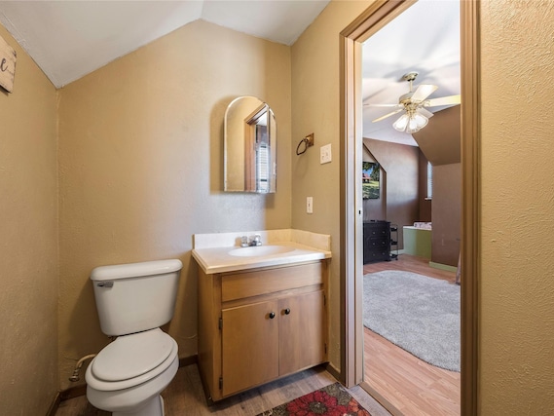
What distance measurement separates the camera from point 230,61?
6.03 feet

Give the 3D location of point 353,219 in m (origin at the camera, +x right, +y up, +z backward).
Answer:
(0.47, -0.07, -1.46)

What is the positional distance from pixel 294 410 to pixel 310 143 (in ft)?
5.34

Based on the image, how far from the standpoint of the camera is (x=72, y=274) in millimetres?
1430

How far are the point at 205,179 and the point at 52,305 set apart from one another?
1104 millimetres

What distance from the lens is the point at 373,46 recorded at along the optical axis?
2059 millimetres

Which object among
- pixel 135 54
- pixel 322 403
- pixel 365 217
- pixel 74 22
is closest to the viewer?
pixel 74 22

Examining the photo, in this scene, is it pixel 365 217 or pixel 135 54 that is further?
pixel 365 217

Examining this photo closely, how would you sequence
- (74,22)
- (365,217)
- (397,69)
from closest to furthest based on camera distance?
1. (74,22)
2. (397,69)
3. (365,217)

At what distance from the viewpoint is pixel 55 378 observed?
1.36 metres

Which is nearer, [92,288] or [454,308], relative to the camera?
[92,288]

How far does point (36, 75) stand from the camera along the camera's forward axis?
1.15 m

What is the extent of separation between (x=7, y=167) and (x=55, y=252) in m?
0.63

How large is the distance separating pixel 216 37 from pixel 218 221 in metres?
1.36

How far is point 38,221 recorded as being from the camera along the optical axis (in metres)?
1.17

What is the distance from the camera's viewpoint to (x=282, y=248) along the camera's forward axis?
177 centimetres

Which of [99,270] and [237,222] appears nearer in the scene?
[99,270]

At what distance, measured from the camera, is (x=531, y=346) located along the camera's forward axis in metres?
0.72

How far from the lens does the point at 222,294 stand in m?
1.28

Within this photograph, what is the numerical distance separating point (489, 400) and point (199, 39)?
8.05 feet

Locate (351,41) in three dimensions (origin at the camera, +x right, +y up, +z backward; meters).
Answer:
(0.45, 0.99, -1.43)

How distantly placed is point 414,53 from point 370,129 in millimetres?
2288

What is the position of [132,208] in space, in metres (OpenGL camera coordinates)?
(-0.92, 0.00, -1.56)
